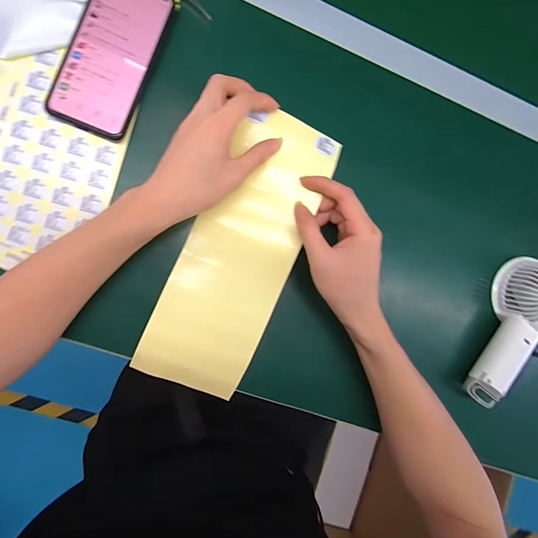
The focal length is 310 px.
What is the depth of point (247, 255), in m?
0.314
